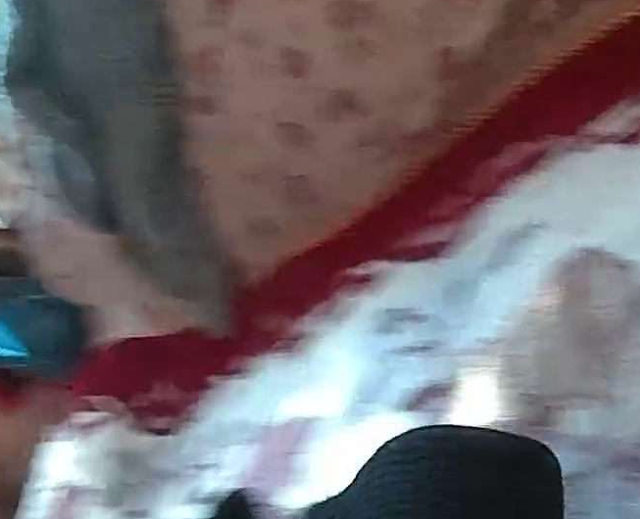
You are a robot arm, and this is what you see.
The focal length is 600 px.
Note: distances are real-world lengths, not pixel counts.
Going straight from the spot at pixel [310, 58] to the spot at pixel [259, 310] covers 0.242 metres.
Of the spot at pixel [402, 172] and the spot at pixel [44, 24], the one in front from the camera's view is the spot at pixel [402, 172].
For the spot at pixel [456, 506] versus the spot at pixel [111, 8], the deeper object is the spot at pixel [111, 8].
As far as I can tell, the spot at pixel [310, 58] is 0.451 metres from the camera.
